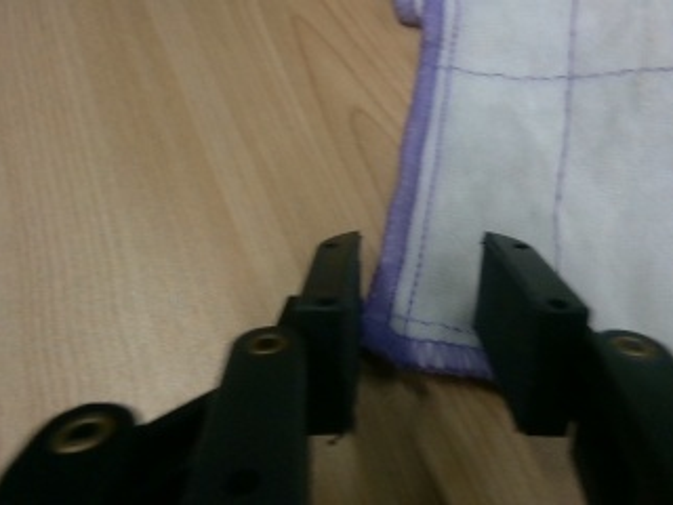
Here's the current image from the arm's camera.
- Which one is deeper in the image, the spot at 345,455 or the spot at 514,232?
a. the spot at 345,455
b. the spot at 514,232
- b. the spot at 514,232
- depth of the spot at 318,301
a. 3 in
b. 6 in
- a. 3 in
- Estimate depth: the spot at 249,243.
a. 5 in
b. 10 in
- a. 5 in
